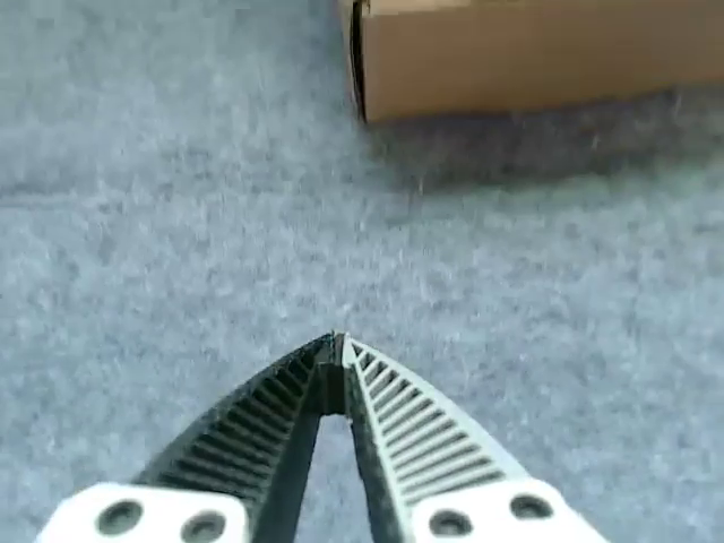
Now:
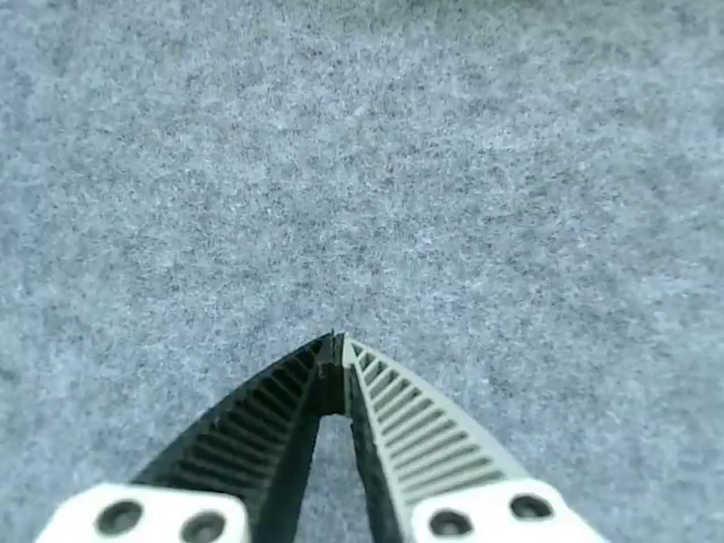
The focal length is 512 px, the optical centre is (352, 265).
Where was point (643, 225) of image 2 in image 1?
[568, 409]
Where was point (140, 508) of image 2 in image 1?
on the gripper
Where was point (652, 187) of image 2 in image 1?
[574, 377]
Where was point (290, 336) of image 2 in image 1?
hidden
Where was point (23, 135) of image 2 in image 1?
[70, 316]
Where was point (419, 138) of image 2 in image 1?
[392, 331]
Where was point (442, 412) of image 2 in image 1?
on the gripper
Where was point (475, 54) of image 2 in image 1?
[436, 266]
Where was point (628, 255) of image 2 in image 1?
[557, 433]
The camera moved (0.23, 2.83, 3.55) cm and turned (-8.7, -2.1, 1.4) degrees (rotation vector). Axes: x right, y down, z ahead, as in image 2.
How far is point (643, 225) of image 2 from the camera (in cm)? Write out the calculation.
Match in image 1: (568, 409)
Lens distortion: small
Without the rotation = (568, 409) rotated by (8.7, 2.1, -1.4) degrees = (586, 324)
Parallax in y = 324 - 225 = 99 px
Pixels from centre = 324 - 265 = 59 px
Depth = (focal length * move down - pixels from centre * move ahead) / parallax = (512 * 2.83 - 59 * 3.55) / 99 = (1448.96 - 209.45) / 99 = 1239.51 / 99 = 12.5 cm
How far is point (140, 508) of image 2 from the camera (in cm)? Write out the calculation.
Match in image 1: it moves with the camera, so can't triangulate
Estimated depth: about 7.2 cm
